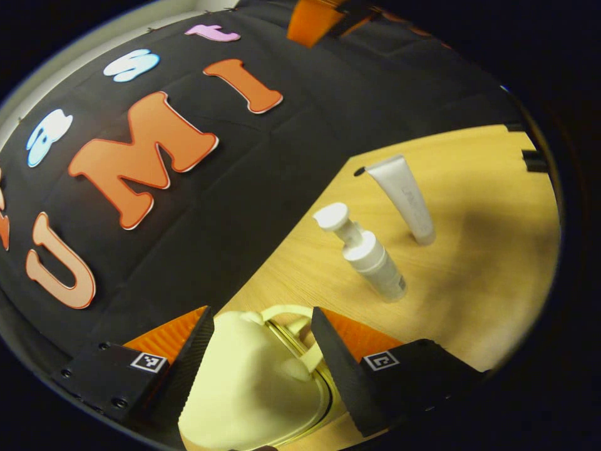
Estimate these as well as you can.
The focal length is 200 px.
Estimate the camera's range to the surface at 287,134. 0.662 meters.
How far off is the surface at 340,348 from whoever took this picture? 0.084 meters.
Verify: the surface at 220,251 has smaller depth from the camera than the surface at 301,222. Yes.
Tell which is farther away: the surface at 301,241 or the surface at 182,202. The surface at 301,241.
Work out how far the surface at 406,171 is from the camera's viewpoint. 0.232 meters.
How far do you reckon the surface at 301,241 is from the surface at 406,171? 0.458 meters.
